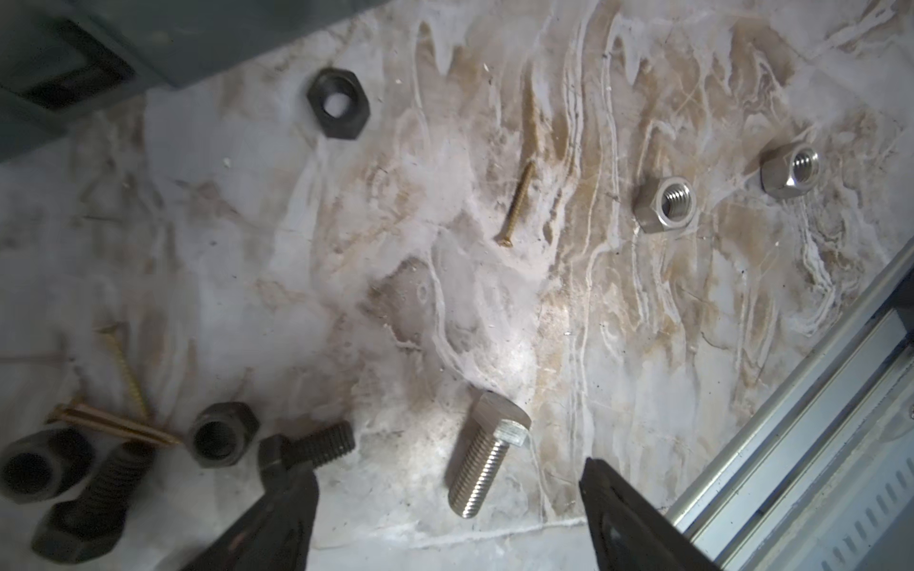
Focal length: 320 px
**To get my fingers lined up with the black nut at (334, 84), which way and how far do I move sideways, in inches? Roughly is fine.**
Looks like 2 in left.

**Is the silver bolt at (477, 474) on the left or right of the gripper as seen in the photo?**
Right, no doubt.

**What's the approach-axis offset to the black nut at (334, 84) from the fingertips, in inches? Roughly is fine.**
Roughly 4 in ahead of the tips.

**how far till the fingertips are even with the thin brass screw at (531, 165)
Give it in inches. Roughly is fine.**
Around 4 in to go.

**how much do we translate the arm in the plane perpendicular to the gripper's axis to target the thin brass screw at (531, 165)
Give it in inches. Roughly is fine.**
The move is 2 in right and 3 in up.

